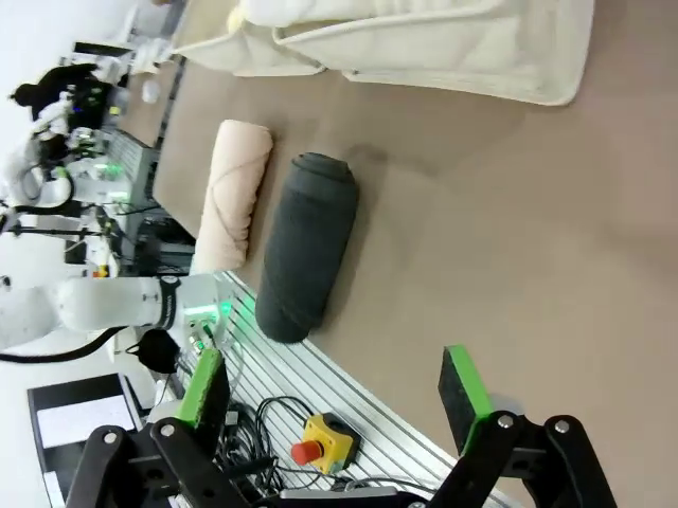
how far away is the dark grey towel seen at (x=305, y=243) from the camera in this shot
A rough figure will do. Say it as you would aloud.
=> fifteen inches
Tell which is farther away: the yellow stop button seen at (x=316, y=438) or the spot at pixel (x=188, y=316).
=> the spot at pixel (x=188, y=316)
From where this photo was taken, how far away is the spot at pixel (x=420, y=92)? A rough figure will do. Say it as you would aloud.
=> fourteen inches
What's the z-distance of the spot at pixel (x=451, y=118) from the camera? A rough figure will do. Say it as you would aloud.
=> thirteen inches
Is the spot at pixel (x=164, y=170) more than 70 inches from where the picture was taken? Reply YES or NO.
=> NO
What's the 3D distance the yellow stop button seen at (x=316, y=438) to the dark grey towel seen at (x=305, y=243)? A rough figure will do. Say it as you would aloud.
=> fourteen inches
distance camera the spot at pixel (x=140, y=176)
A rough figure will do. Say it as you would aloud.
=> sixty-three inches
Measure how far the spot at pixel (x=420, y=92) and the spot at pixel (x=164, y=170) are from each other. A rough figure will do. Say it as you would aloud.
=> twenty-eight inches
